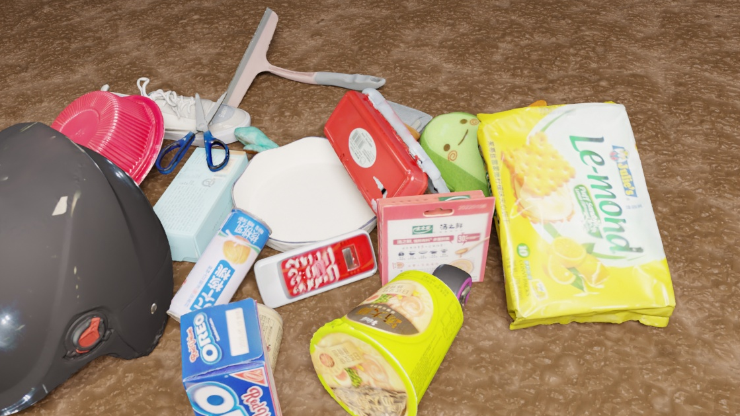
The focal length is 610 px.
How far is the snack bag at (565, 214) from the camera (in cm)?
63.2
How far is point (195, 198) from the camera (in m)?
0.755
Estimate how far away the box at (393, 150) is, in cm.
74.2
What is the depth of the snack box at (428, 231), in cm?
64.7
